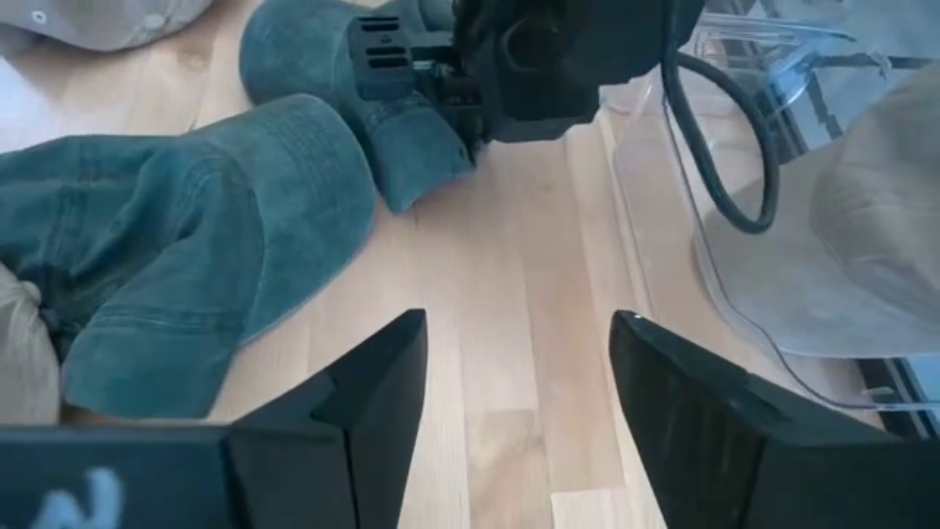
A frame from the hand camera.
In OpenGL-style texture coordinates with v = 0 at the bottom of the image, which has the smaller v, the tan hat at (x=99, y=24) or the green hat at (x=178, y=237)? Format: JSON
=> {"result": "the green hat"}
Which half of the photo should I crop off to remove the green hat at (x=178, y=237), left or right? Format: JSON
=> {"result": "left"}
